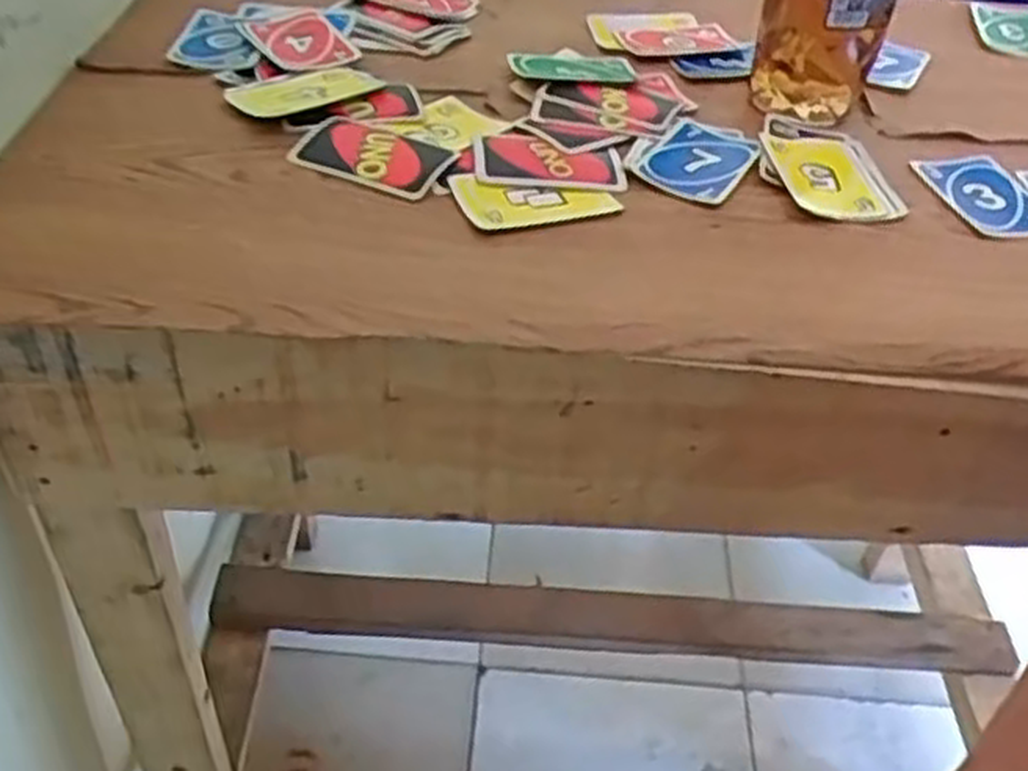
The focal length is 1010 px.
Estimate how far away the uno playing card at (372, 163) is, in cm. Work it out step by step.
Edges: (302, 137), (437, 178)
True size ≈ 8.0 cm
Apparent size = √((437 - 302)² + (178 - 137)²) = 141 px
Distance from the camera = focal length · true size / apparent size = 1010 · 8.0 / 141 = 57.3 cm
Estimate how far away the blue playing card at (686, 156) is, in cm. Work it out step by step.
Edges: (650, 142), (736, 187)
True size ≈ 5.8 cm
Apparent size = √((736 - 650)² + (187 - 142)²) = 97 px
Distance from the camera = focal length · true size / apparent size = 1010 · 5.8 / 97 = 60.4 cm
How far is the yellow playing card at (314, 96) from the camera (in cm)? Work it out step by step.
Edges: (233, 107), (381, 80)
True size ≈ 9.3 cm
Apparent size = √((381 - 233)² + (107 - 80)²) = 150 px
Distance from the camera = focal length · true size / apparent size = 1010 · 9.3 / 150 = 62.6 cm
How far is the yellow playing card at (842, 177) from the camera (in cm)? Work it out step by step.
Edges: (759, 133), (906, 212)
True size ≈ 9.9 cm
Apparent size = √((906 - 759)² + (212 - 133)²) = 167 px
Distance from the camera = focal length · true size / apparent size = 1010 · 9.9 / 167 = 59.9 cm
